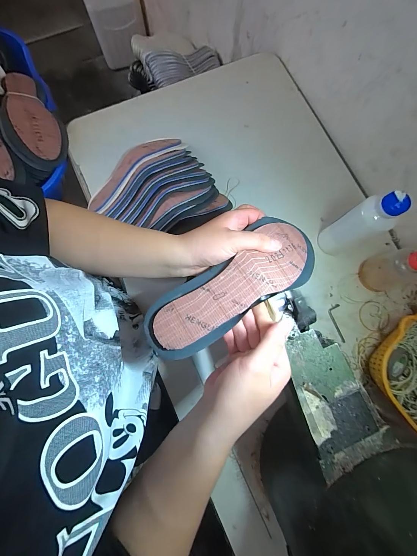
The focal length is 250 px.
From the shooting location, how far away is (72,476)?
175 mm

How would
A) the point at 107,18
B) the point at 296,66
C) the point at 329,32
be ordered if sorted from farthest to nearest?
the point at 107,18 → the point at 296,66 → the point at 329,32

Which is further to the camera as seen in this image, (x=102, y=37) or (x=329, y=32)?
(x=102, y=37)

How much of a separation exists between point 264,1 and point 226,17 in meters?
0.198

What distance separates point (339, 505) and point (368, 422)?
8.2 centimetres

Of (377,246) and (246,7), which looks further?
(246,7)

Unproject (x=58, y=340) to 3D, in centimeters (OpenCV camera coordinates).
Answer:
(-13.2, 5.5, 21.7)

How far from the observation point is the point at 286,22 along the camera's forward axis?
0.504 meters

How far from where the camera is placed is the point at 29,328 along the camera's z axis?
197mm

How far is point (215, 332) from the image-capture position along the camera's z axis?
276 millimetres

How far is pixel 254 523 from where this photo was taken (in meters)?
0.399

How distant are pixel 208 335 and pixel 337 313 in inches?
12.07

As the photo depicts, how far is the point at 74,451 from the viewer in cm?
18.3

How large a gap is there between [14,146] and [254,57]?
550 mm

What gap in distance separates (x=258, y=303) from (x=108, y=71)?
1869 millimetres

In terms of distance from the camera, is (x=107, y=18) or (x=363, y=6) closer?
(x=363, y=6)

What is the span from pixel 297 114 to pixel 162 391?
633 millimetres

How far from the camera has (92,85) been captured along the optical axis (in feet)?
4.973

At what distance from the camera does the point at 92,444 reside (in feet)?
0.648

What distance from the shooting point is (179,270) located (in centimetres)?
30.9

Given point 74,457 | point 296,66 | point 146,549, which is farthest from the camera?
point 296,66

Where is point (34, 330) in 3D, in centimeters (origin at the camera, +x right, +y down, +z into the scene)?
(-14.1, 4.2, 20.0)

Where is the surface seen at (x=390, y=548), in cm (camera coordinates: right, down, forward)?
(13.1, 19.6, 17.8)
